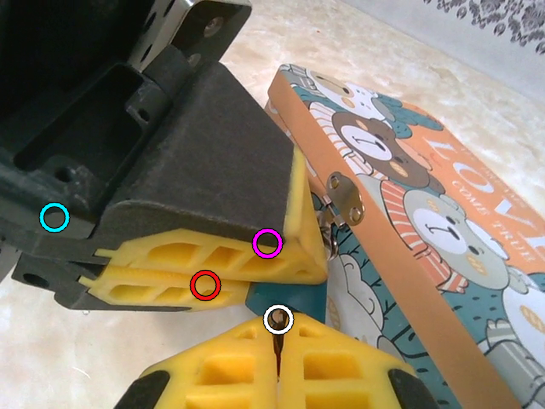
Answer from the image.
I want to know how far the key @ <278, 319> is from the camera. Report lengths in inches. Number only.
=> 3.5
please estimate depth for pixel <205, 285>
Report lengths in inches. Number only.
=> 3.6
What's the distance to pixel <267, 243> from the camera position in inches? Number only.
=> 2.9
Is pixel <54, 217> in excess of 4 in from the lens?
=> no
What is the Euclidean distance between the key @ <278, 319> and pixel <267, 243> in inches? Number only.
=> 1.0
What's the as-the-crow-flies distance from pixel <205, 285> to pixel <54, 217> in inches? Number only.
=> 1.8
